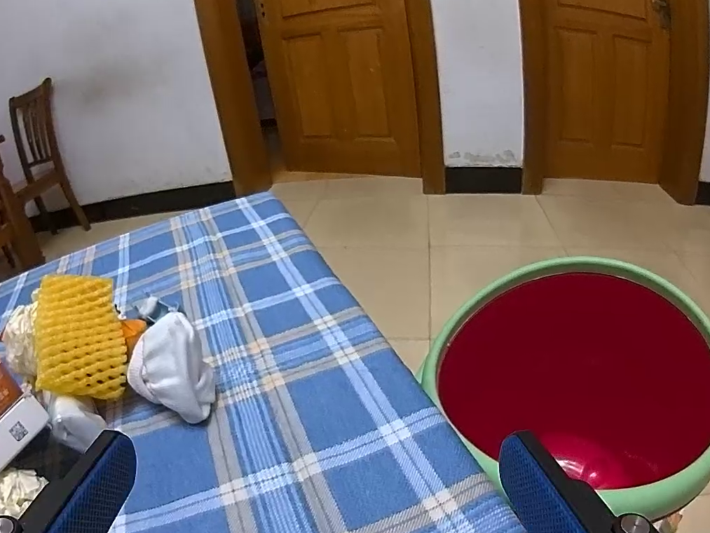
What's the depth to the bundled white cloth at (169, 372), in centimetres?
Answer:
22
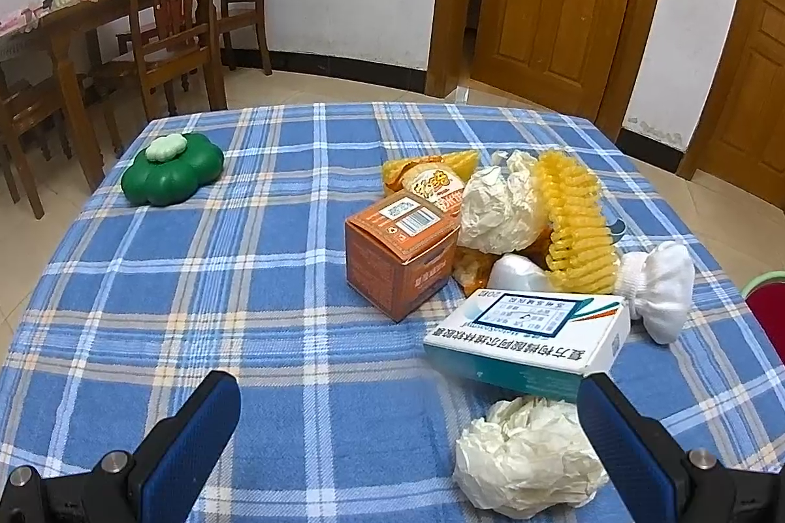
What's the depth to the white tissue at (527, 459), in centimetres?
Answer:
13
